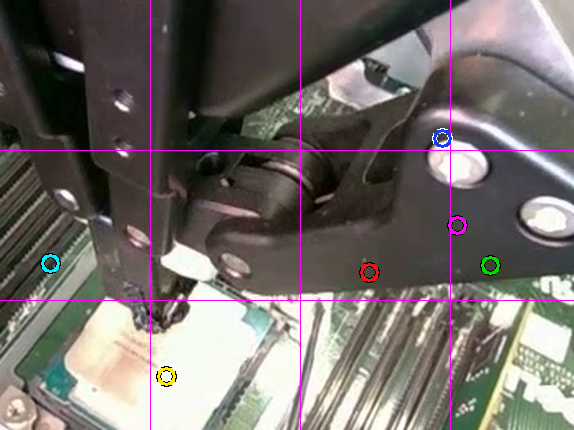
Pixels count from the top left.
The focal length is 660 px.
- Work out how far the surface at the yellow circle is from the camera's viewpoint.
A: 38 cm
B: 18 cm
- B: 18 cm
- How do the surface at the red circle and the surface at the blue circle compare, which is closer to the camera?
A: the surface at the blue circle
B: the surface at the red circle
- A: the surface at the blue circle
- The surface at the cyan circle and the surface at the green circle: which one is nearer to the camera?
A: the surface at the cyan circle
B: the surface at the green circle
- B: the surface at the green circle
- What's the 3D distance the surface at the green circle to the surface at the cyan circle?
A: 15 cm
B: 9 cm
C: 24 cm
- A: 15 cm
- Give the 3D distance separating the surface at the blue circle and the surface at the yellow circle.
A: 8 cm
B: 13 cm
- B: 13 cm
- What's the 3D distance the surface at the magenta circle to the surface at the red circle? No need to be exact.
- 2 cm
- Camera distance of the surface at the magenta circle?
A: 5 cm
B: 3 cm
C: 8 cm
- C: 8 cm
